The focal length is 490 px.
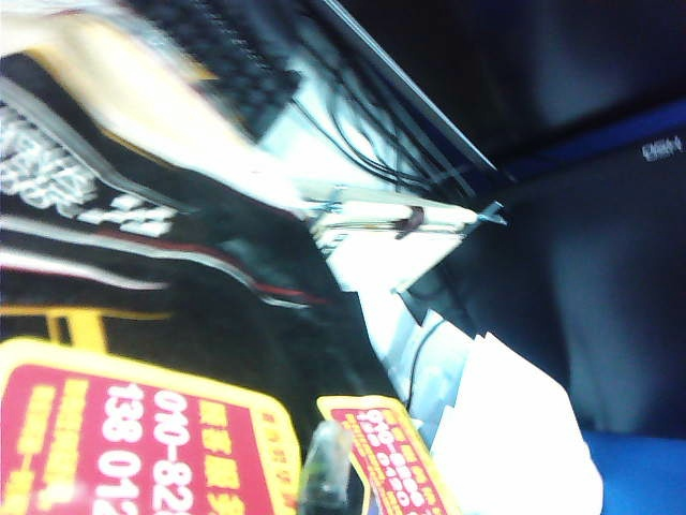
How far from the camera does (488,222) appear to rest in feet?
1.67

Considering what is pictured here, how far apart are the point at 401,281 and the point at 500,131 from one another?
189 millimetres

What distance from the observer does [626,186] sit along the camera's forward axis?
406 millimetres

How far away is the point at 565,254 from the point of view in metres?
0.47

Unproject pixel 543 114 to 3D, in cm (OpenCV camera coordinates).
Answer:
(17.7, -12.8, 44.4)

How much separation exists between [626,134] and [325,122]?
0.30 meters

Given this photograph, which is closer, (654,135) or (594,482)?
(654,135)

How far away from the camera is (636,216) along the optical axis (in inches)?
16.26

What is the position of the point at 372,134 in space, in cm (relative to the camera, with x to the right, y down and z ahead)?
(2.8, -14.5, 58.1)

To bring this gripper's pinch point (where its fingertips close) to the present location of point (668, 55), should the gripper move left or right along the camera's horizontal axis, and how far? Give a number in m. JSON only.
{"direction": "right", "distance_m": 0.246}

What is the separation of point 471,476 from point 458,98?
34.8 centimetres

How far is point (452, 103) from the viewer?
467 millimetres

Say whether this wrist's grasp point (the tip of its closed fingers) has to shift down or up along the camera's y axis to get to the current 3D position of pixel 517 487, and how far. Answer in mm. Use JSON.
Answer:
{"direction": "down", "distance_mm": 185}

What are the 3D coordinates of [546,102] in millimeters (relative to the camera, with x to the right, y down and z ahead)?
(174, -136, 434)

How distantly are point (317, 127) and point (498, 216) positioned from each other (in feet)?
0.71

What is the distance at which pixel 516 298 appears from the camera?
53.9cm

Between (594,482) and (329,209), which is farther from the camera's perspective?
(594,482)

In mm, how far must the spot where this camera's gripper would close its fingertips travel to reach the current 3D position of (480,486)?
409

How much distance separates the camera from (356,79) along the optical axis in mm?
567

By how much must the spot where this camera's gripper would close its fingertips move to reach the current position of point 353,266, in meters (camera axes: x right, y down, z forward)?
(0.013, -0.027, 0.376)

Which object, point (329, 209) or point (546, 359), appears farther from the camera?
point (546, 359)

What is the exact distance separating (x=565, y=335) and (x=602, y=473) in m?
0.17

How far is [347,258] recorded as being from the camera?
0.45 m

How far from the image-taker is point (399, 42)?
1.410 feet

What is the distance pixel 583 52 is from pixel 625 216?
0.14 meters
